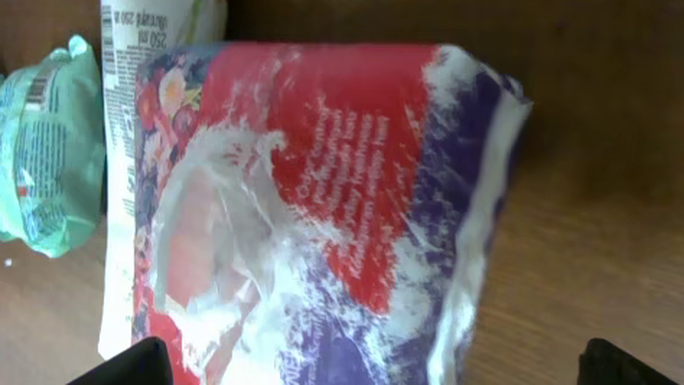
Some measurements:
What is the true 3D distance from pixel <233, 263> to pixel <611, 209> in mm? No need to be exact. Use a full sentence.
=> A string stretched from pixel <233, 263> to pixel <611, 209> would measure 109 millimetres.
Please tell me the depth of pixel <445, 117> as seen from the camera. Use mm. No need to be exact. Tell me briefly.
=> The camera is separated from pixel <445, 117> by 103 millimetres.
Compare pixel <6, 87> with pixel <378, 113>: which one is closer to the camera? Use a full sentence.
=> Checking pixel <6, 87> against pixel <378, 113>, the one with less depth is pixel <378, 113>.
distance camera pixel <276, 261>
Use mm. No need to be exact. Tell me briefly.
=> By my estimate, pixel <276, 261> is 124 millimetres from the camera.
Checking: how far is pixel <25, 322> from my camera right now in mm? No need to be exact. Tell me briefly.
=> From the lens, pixel <25, 322> is about 380 millimetres away.
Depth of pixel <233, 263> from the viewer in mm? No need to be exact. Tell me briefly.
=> Pixel <233, 263> lies at roughly 133 millimetres from the camera.
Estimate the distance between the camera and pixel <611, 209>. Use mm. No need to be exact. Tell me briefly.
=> By my estimate, pixel <611, 209> is 130 millimetres from the camera.
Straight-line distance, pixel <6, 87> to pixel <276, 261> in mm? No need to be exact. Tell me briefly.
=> Between pixel <6, 87> and pixel <276, 261>, the distance is 238 millimetres.
